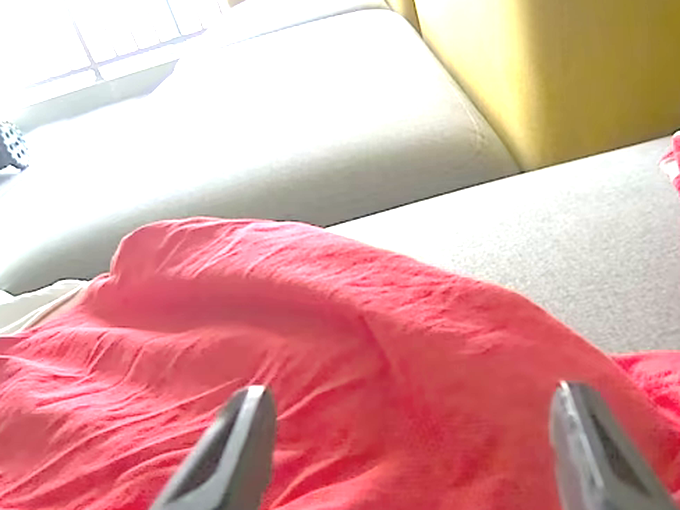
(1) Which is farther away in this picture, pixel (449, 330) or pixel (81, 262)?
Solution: pixel (81, 262)
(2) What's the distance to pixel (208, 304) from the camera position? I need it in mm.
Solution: 333 mm
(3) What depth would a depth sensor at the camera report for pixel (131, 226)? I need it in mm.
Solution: 685 mm
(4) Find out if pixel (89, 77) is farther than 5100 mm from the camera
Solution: no
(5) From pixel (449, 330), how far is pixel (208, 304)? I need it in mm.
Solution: 142 mm
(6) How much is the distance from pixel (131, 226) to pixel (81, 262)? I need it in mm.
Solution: 59 mm
